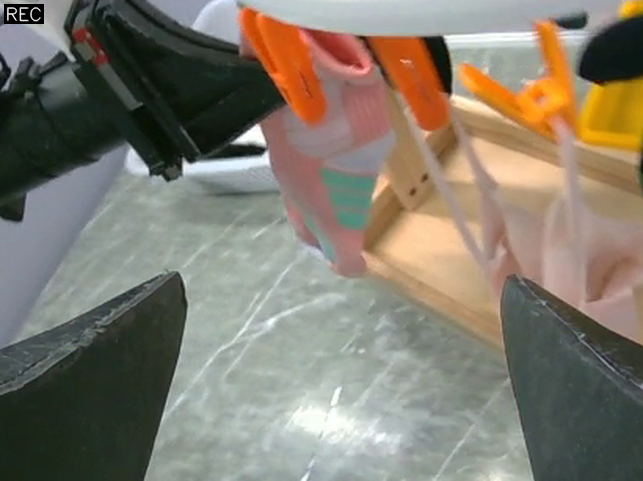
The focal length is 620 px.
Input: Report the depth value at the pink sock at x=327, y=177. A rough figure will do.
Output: Around 0.42 m
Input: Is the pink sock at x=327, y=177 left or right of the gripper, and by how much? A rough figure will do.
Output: 0.02 m left
